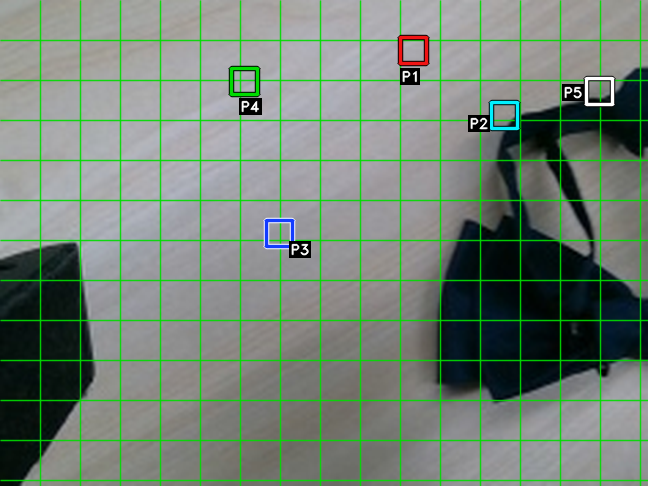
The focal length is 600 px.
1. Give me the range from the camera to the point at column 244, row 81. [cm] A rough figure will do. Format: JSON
{"result_cm": 19}
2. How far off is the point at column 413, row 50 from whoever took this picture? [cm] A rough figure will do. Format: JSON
{"result_cm": 19}
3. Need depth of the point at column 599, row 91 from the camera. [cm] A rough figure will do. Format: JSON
{"result_cm": 19}
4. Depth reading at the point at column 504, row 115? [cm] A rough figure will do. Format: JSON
{"result_cm": 19}
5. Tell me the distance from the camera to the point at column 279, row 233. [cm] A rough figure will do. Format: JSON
{"result_cm": 18}
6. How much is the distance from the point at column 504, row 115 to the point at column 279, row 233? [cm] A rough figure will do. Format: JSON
{"result_cm": 8}
